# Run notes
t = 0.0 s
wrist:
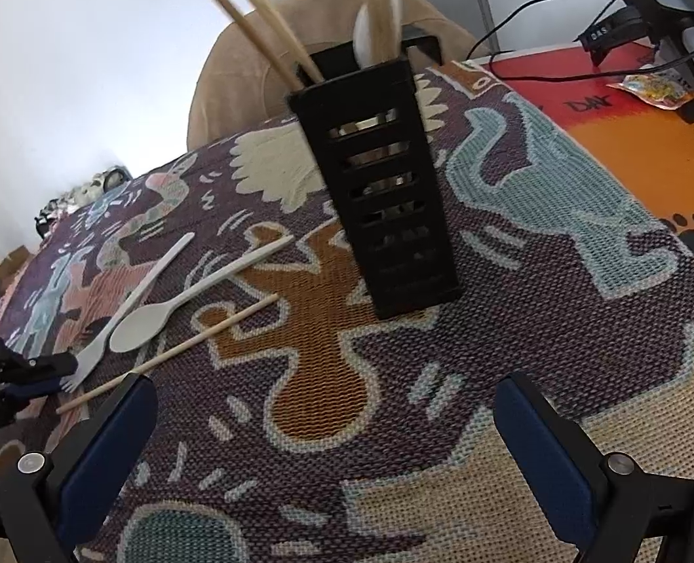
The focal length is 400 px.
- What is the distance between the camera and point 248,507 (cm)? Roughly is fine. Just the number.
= 15
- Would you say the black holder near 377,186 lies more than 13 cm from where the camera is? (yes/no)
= yes
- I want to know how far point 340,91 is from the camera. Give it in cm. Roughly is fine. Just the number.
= 13
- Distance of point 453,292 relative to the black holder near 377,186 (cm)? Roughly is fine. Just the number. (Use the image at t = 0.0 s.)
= 7
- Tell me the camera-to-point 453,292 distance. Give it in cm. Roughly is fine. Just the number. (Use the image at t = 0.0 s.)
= 20
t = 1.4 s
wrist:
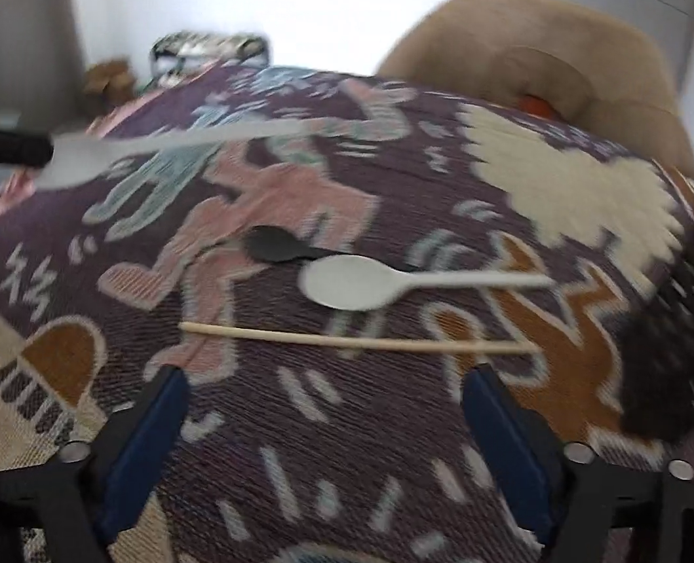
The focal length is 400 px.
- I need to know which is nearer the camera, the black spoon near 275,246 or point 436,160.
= black spoon near 275,246
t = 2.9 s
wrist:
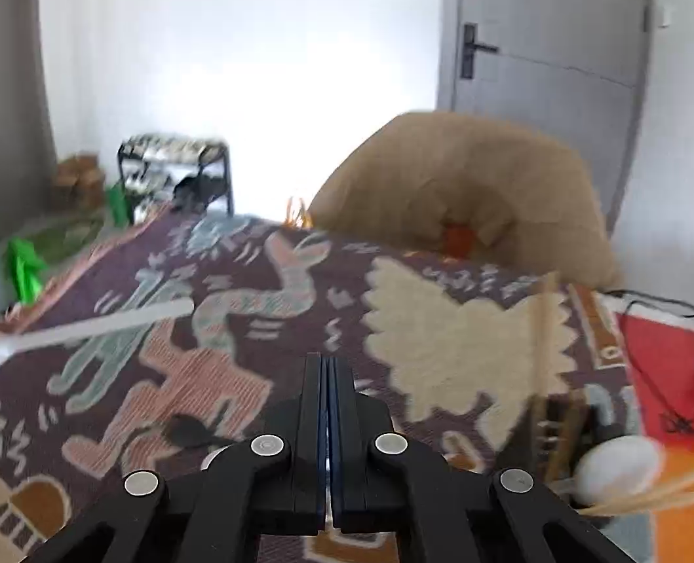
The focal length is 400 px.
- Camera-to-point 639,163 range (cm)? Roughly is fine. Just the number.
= 127
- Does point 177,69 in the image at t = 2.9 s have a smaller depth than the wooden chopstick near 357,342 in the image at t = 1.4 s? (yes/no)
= no
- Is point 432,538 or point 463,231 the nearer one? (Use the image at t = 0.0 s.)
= point 432,538
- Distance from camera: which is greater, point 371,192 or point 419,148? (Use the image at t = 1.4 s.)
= point 419,148
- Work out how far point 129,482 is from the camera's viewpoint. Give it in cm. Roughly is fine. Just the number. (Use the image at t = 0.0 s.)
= 18
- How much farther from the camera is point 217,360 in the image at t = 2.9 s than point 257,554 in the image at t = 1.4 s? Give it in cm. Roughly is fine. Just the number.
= 24
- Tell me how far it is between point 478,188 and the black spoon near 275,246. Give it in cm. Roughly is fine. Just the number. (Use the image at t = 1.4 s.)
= 17
